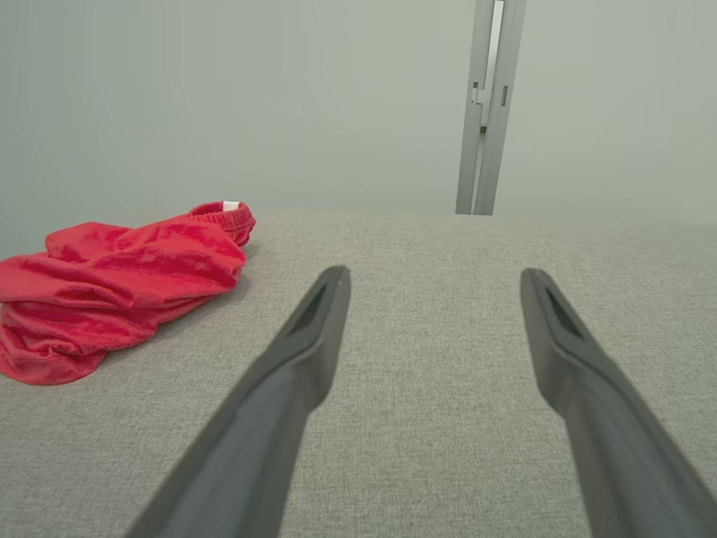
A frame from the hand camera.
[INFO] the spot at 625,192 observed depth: 79.9 cm
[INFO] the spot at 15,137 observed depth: 83.7 cm
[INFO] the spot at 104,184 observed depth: 87.3 cm
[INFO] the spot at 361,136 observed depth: 79.4 cm
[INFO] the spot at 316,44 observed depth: 72.4 cm
